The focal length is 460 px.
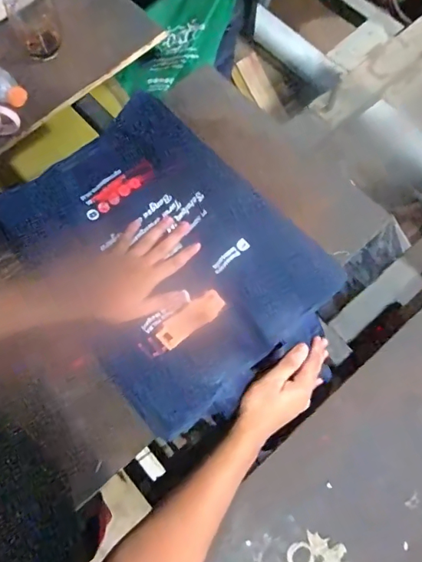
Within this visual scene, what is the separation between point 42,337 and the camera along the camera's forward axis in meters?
0.578

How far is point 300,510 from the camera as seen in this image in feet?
1.873

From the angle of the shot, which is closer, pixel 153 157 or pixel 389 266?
pixel 153 157

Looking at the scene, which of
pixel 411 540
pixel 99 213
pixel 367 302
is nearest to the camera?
pixel 411 540

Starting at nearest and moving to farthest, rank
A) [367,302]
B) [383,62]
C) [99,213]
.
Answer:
[99,213]
[367,302]
[383,62]

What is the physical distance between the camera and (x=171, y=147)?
66.2 cm

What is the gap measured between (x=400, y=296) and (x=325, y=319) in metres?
0.124

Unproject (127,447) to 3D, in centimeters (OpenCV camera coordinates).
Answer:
(-10.7, 20.5, 57.4)

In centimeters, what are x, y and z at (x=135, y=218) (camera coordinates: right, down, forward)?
(-11.2, -9.2, 65.5)

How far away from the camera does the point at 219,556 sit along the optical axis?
1.804 ft

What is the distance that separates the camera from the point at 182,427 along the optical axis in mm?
543

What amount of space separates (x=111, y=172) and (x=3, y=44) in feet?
1.247

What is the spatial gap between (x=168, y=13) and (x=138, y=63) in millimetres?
176

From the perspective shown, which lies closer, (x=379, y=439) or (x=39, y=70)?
(x=379, y=439)

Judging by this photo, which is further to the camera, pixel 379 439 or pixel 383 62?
pixel 383 62

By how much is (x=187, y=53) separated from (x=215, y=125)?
784 millimetres

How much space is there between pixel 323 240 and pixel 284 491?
369mm

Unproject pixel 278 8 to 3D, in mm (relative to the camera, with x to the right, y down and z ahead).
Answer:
(284, -1200, 1999)

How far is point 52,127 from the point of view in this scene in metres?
1.121

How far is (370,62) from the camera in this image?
823mm

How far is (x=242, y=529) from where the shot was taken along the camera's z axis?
1.851ft

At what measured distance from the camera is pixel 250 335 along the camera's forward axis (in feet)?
1.939

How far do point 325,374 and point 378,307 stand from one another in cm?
16.0
